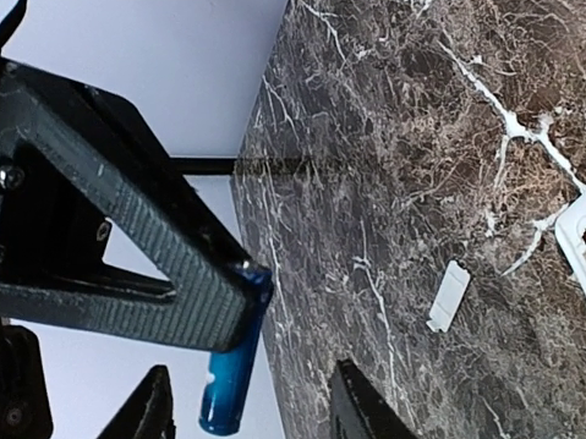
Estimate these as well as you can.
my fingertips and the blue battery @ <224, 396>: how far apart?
The gap is 1.2 centimeters.
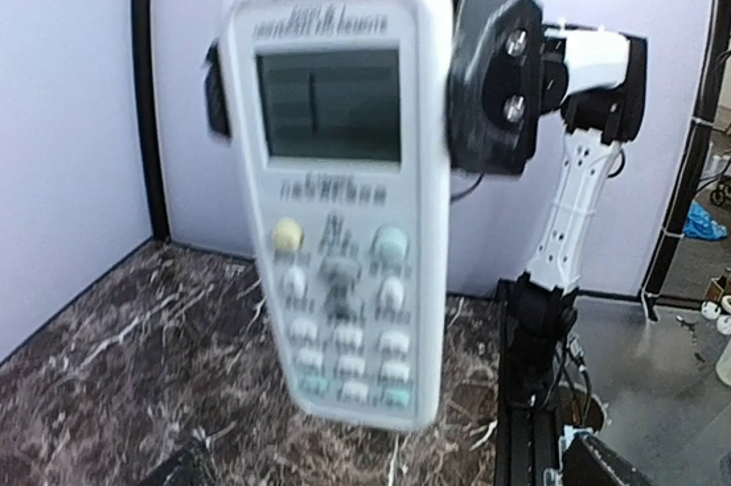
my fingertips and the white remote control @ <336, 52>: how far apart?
The gap is 8.9 centimeters.
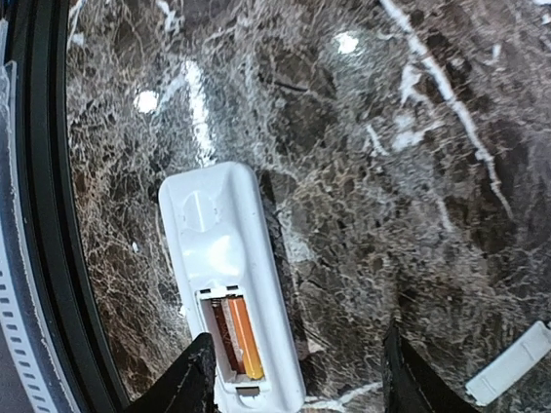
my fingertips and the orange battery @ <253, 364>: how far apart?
The gap is 6.3 centimeters.
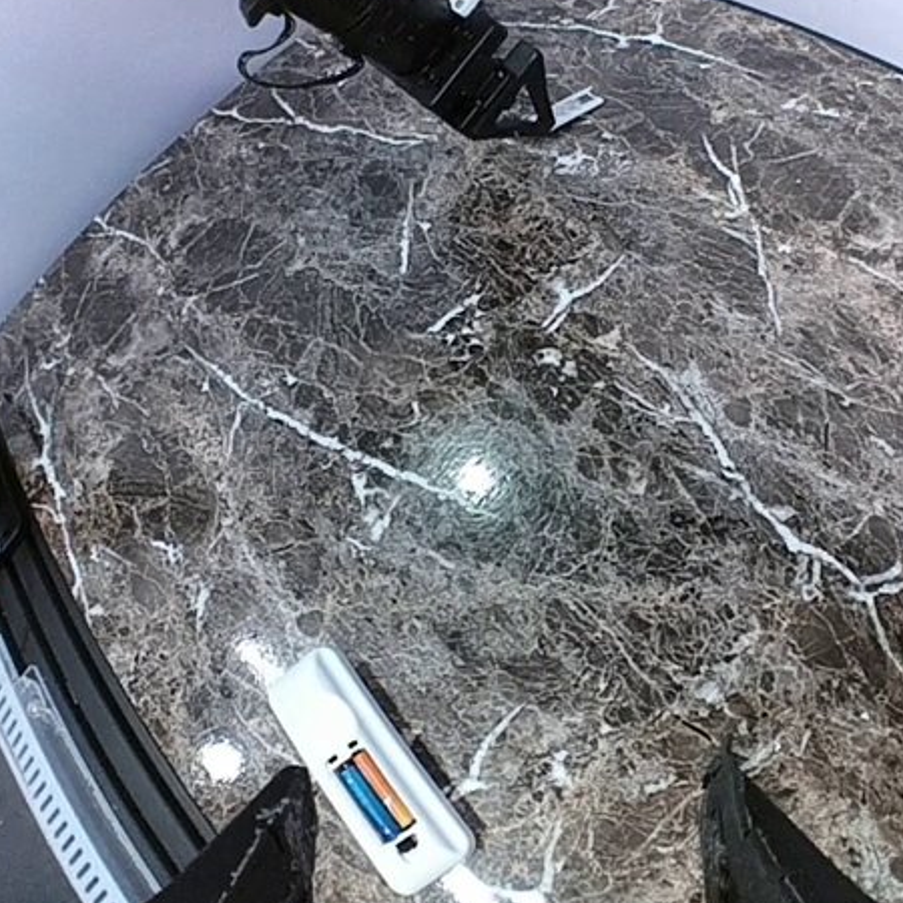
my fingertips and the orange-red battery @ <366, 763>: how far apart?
The gap is 24.3 centimeters.
